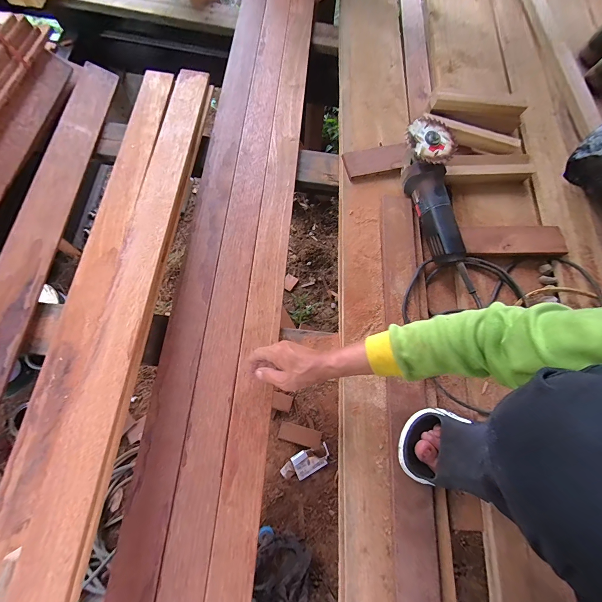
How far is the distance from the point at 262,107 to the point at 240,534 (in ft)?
2.795

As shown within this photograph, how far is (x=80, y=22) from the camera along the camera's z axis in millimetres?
816

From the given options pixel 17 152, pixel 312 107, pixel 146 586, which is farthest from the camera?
pixel 312 107

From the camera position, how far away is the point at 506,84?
2.545 ft

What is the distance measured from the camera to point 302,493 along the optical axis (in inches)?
44.00

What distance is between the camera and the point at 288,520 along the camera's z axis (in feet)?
3.533

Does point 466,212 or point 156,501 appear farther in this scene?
point 466,212

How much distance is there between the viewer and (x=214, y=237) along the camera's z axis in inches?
22.20

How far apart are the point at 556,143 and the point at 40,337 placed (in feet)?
3.784

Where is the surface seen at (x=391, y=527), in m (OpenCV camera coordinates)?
(0.137, 0.342, 0.429)

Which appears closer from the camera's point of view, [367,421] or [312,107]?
[367,421]

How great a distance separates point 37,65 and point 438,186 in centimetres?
84.1

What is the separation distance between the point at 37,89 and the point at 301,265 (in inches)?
40.71

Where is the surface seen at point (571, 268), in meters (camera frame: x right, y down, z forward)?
(0.531, -0.064, 0.559)

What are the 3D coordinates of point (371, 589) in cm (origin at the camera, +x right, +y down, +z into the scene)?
(10.1, 41.3, 40.7)

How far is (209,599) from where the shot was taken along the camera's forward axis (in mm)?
399

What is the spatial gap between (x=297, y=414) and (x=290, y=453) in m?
0.148

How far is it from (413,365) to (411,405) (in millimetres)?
165

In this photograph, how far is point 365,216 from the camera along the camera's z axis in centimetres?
59.3

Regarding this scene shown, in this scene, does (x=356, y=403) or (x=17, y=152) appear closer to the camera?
(x=356, y=403)

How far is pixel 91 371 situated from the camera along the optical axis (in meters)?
0.410

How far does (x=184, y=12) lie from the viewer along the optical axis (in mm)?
795

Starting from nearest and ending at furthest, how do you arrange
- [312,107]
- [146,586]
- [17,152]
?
[146,586] → [17,152] → [312,107]
